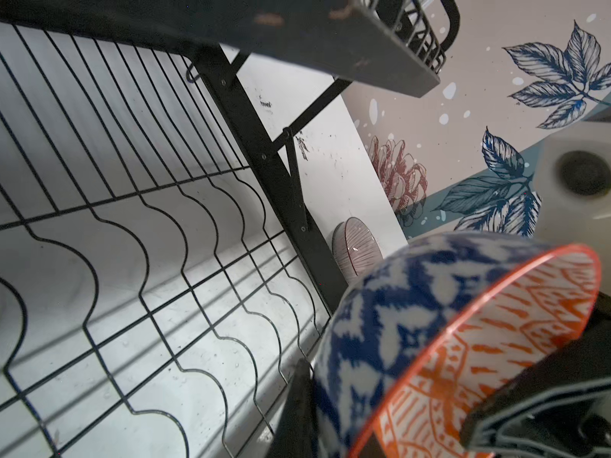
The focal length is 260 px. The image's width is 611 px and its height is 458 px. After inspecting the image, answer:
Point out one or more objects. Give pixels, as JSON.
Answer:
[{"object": "mauve striped bowl", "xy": [354, 254]}]

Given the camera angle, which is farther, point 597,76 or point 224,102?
point 597,76

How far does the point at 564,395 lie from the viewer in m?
0.089

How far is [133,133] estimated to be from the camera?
9.42 inches

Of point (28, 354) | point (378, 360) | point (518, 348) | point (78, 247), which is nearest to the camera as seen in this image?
point (378, 360)

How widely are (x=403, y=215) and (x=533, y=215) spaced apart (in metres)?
0.302

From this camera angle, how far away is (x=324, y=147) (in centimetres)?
54.4

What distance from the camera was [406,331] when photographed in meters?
0.059

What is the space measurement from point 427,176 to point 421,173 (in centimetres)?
1.7

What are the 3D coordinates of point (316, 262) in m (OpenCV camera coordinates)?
(0.015, 0.039, 0.332)

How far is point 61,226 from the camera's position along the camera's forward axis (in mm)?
187

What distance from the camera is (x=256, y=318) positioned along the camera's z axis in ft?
0.934

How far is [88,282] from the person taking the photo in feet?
0.622

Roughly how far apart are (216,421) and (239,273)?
0.121 metres

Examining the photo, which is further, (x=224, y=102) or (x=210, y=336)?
(x=224, y=102)

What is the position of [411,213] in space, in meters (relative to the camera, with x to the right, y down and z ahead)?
(0.312, -0.043, 0.734)

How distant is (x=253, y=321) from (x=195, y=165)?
0.166m

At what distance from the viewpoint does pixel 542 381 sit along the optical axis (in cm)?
9.1
